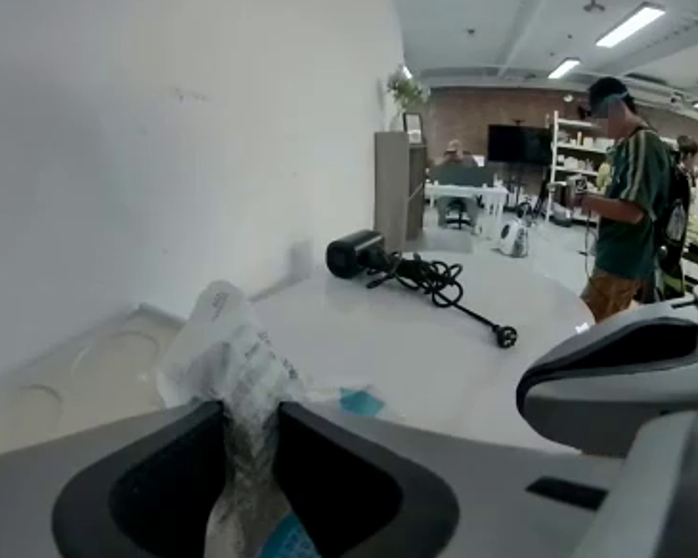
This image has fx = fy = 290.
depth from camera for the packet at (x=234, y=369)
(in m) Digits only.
0.098
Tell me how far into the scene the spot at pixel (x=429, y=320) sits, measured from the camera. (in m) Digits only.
0.423
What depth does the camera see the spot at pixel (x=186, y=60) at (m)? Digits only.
0.260
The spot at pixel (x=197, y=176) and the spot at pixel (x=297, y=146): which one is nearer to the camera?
spot at pixel (x=197, y=176)
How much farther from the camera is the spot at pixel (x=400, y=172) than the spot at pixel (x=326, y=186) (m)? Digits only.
0.392
